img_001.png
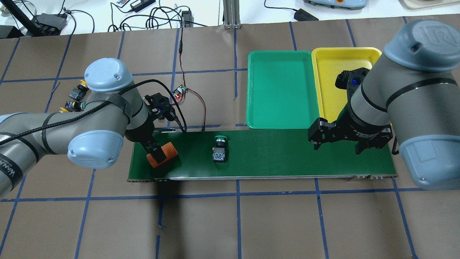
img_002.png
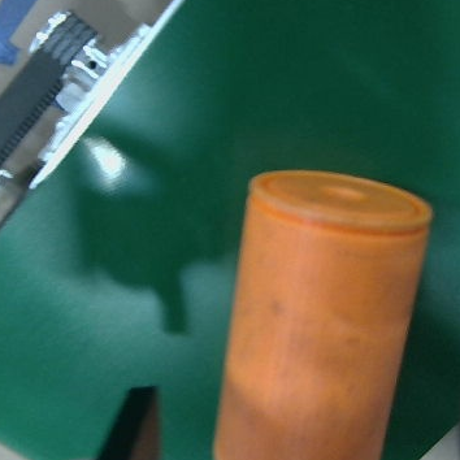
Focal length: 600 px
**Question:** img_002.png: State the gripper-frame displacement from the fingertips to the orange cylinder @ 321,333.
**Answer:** Right by 0.2 cm, up by 2.5 cm and back by 1.3 cm.

